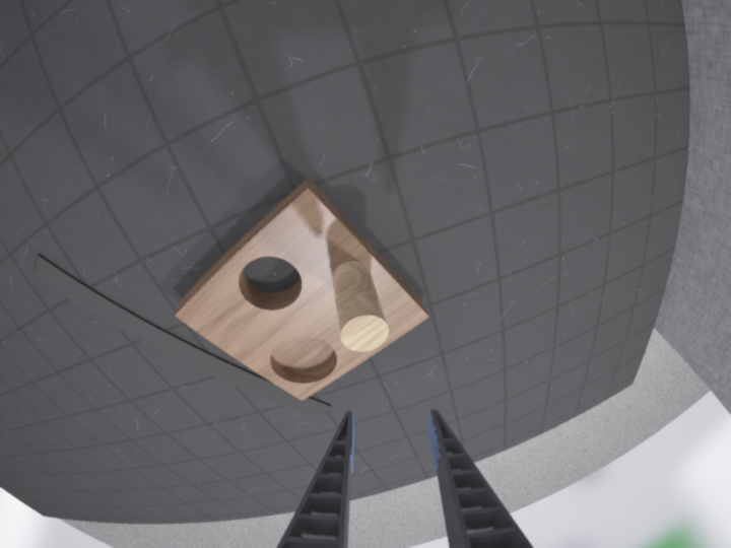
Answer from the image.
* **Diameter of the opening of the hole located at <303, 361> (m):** 0.050
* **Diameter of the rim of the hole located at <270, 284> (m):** 0.040
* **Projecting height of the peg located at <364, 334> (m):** 0.053
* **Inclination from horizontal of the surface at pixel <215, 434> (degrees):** 0
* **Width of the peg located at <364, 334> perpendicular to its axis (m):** 0.024
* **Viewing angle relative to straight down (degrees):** 33
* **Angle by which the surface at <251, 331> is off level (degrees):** 0
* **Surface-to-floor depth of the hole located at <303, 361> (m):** 0.013
